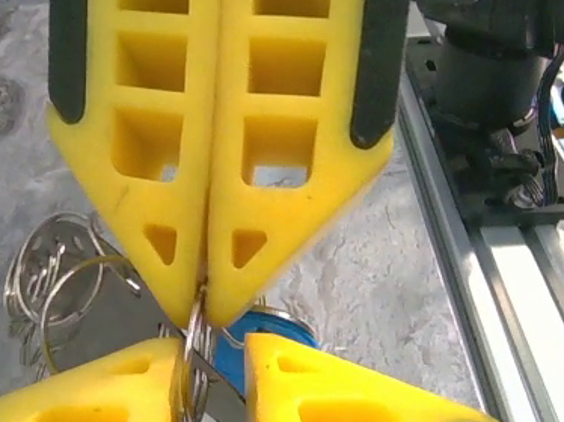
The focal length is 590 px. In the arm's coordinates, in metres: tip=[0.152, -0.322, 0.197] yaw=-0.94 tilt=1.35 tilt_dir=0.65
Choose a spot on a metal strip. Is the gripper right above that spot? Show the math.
Metal strip: at (507, 401)
Where the gripper would land: (210, 369)
Error right in the image ≈ 0.114 m
Error up in the image ≈ 0.084 m (as if seen from straight overhead; perspective puts the point's pixel below the landing spot)
Image right, in the arm's axes = (cos(yaw), sin(yaw)) = (cos(-0.94), sin(-0.94)) = (0.590, -0.808)
Image up, in the arm's axes = (-sin(yaw), cos(yaw)) = (0.808, 0.590)
Move = error right × image right + error up × image up = 0.114 × (0.590, -0.808) + 0.084 × (0.808, 0.590) = (0.135, -0.043) m
Goal = tip + move = (0.152, -0.322) + (0.135, -0.043) = (0.287, -0.365) m
Length of the move = √(0.135² + (-0.043)²) = 0.142 m
Lined up (within 0.02 m)? 0.142 ≥ 0.02, so no
